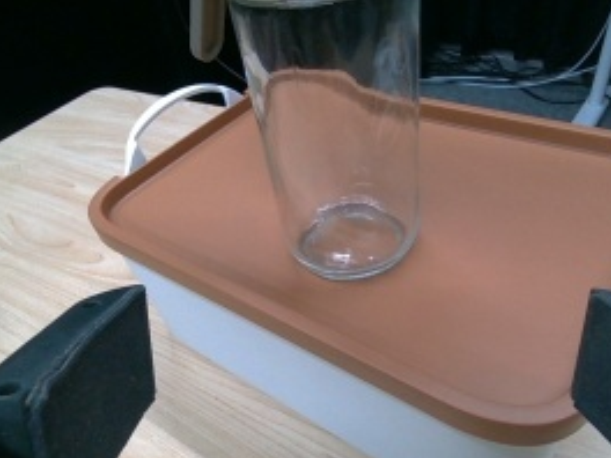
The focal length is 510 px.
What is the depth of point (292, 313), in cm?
19.2
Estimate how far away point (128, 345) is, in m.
0.086
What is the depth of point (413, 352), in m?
0.181
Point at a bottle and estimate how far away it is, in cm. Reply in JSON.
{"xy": [346, 146], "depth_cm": 17.2}
